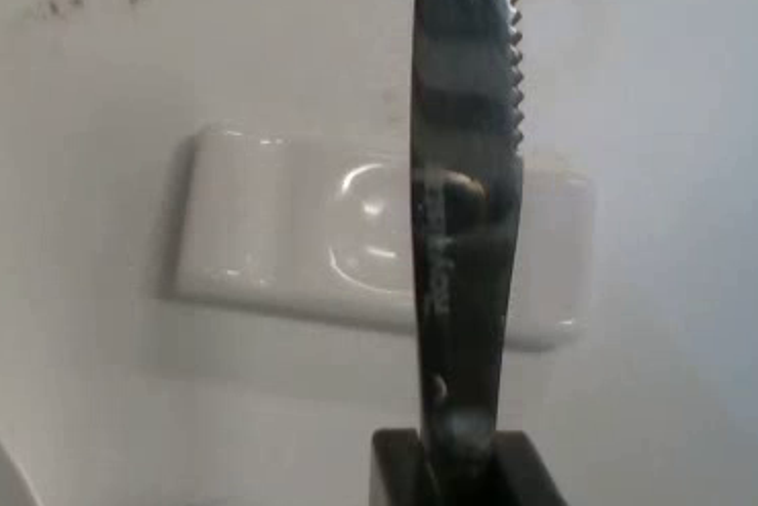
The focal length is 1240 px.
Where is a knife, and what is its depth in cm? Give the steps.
Pixel: (466, 171)
Endpoints: (412, 155), (517, 155)
Apparent span = 517 - 412 = 105 px
True span: about 1.3 cm
Distance from the camera = focal length * true span / apparent span = 1240 * 1.3 / 105 = 15.4 cm
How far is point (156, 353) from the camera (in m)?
0.32
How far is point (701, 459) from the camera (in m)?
0.33
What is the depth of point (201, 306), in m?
0.32
